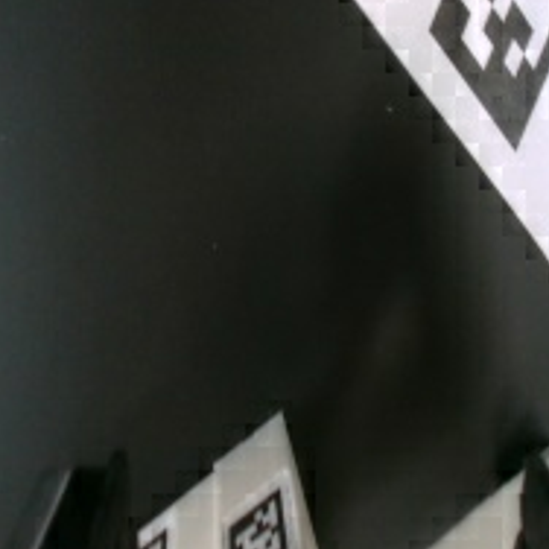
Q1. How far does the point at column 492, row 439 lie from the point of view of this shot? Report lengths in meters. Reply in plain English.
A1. The point at column 492, row 439 lies at roughly 0.207 meters from the camera.

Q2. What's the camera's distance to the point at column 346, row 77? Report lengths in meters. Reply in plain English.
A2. The range from the camera to the point at column 346, row 77 is 0.168 meters.

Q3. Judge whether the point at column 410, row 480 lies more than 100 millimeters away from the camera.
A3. Yes

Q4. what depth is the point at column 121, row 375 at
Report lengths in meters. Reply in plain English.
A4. From where the picture was taken, the point at column 121, row 375 is about 0.179 meters away.

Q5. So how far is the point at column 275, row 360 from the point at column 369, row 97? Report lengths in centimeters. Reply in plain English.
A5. In the real scene, the point at column 275, row 360 and the point at column 369, row 97 are separated by 6.8 centimeters, point to point.

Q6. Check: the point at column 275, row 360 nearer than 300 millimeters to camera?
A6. Yes

